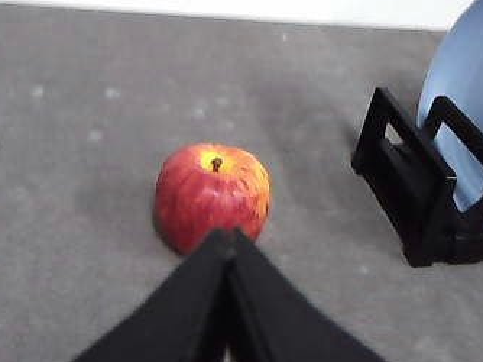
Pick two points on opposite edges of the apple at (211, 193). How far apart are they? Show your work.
Actual size ≈ 7.6 cm
Edges: (153, 206), (269, 182)
Size in pixels = sqrt((269 - 153)^2 + (206 - 182)^2) = 118 px
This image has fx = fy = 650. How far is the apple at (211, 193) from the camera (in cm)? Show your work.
Depth = focal length * actual size / size in pixels = 650 * 7.6 / 118 = 41.9 cm
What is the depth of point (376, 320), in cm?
40.8
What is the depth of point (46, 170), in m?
0.487
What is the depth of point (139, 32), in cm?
71.8
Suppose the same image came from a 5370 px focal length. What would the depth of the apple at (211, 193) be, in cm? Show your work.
Depth = focal length * actual size / size in pixels = 5370 * 7.6 / 118 = 345.9 cm
